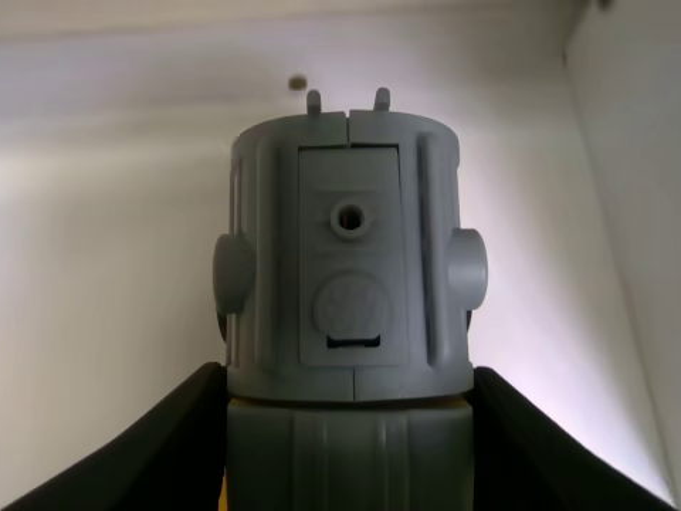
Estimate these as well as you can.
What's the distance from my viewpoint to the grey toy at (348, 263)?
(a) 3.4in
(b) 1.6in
(a)
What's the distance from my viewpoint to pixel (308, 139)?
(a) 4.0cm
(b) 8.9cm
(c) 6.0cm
(b)
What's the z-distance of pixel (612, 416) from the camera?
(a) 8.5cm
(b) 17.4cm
(a)
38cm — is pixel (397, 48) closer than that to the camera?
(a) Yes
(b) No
(a)
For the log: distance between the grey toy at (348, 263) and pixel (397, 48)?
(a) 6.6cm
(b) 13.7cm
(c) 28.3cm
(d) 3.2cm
(b)
